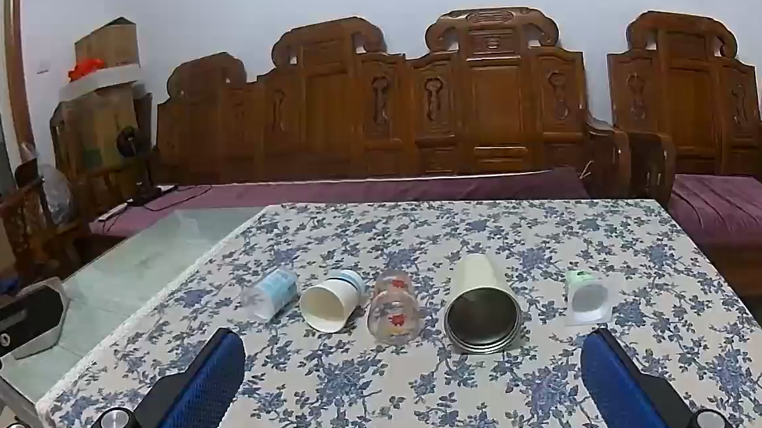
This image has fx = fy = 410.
(1) Before I do anything, I need to know how wide the white paper cup near (327, 303) is.
[A] 3 cm
[B] 6 cm
Solution: [B] 6 cm
(2) what length is the white paper cup near (327, 303)
[A] 17 cm
[B] 10 cm
Solution: [B] 10 cm
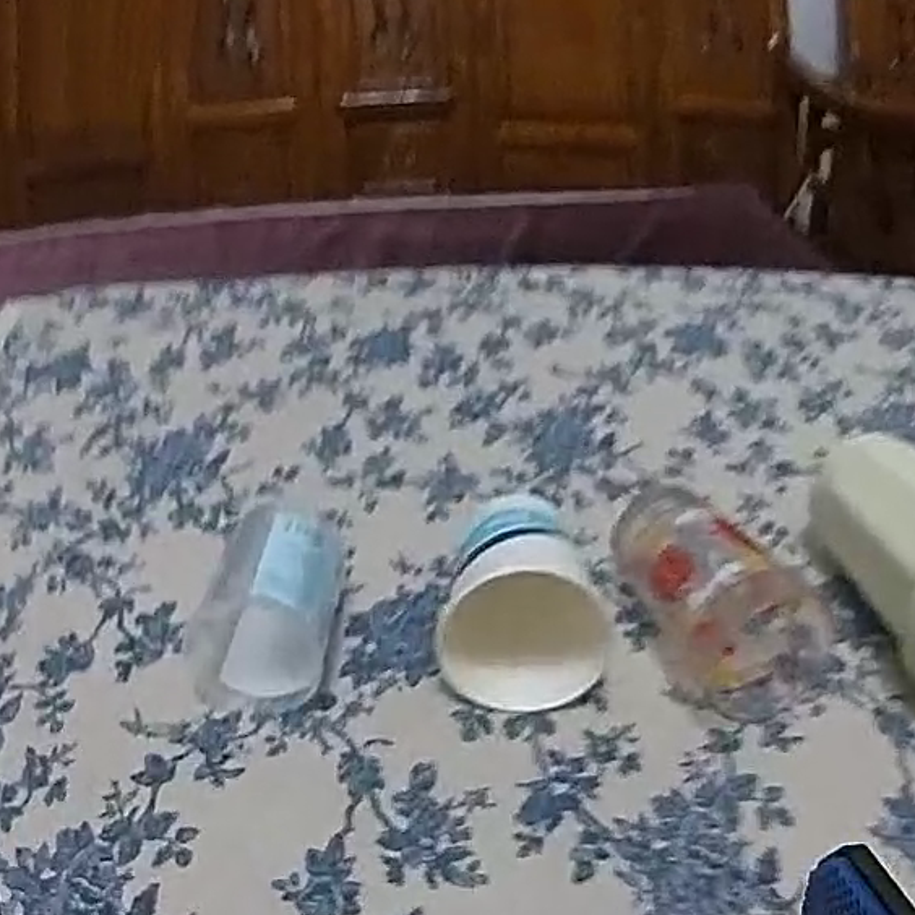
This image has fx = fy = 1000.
(3) Before I do anything, I need to know how wide the paper cup near (519, 640) is.
[A] 7 cm
[B] 4 cm
[C] 11 cm
Solution: [A] 7 cm
